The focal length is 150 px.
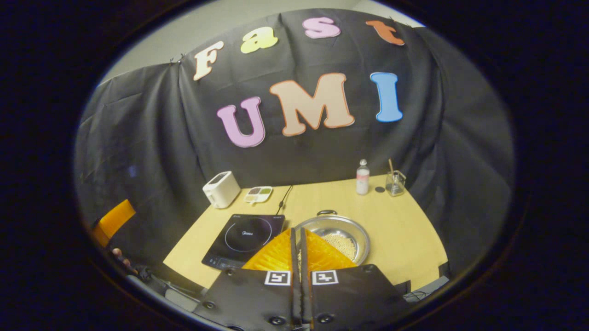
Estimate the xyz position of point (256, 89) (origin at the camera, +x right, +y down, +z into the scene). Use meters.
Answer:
(-0.190, -0.450, 0.614)

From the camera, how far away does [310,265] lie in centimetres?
7.9

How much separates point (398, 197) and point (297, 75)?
800 mm

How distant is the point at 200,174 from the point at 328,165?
79.3 centimetres

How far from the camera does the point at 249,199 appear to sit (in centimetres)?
76.5

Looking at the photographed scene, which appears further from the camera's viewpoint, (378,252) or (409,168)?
(409,168)

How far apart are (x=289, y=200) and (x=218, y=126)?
61.0 centimetres

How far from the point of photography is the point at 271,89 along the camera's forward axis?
602 millimetres

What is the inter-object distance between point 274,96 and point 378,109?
50.0cm

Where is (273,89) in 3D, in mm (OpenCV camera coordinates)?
(-106, -432, 601)

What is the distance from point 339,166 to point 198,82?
101.5 cm

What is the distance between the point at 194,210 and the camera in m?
0.866

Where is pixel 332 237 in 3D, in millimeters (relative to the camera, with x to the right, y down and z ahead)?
(124, 262, 438)

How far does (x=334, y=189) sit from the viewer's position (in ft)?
2.484

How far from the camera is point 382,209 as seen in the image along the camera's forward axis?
528mm

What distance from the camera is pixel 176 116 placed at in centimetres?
63.4

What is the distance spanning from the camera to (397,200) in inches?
21.41

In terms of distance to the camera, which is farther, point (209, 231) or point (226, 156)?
point (226, 156)

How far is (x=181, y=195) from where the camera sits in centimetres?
78.4

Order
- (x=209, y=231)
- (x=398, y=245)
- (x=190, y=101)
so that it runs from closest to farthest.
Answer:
1. (x=398, y=245)
2. (x=209, y=231)
3. (x=190, y=101)

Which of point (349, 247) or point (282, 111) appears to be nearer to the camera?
point (349, 247)

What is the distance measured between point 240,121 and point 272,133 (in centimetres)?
19.1

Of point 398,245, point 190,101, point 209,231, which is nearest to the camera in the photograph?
point 398,245
